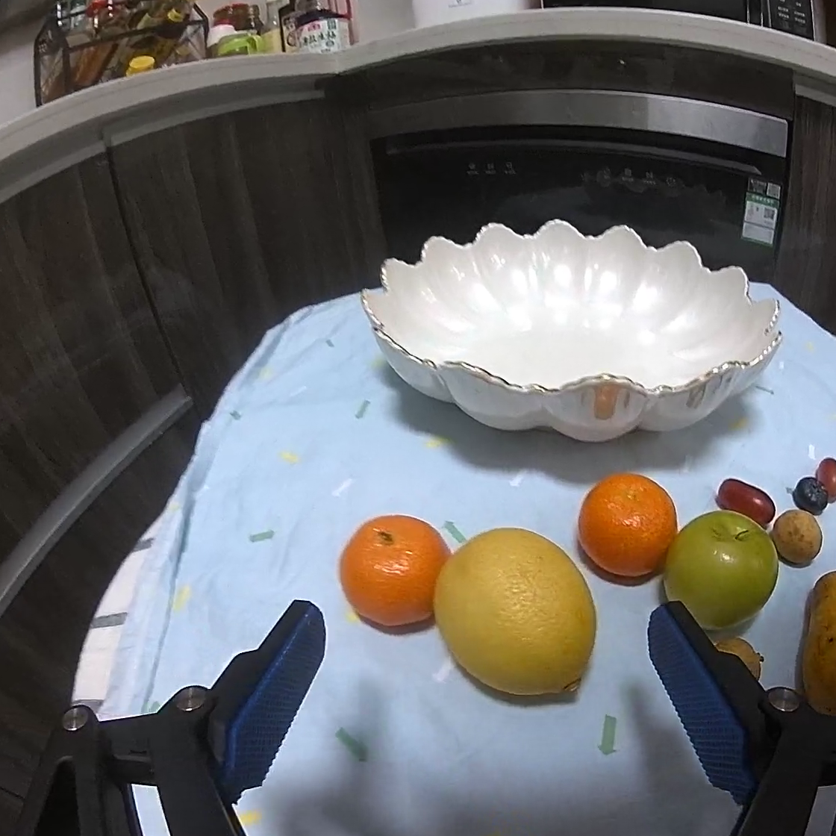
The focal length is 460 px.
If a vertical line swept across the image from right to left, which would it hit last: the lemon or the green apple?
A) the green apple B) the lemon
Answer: B)
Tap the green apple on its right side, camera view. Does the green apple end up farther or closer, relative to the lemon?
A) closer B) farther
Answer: A)
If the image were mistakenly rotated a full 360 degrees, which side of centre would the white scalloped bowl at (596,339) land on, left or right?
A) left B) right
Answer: B)
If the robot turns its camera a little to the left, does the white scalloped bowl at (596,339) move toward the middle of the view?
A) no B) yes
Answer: A)
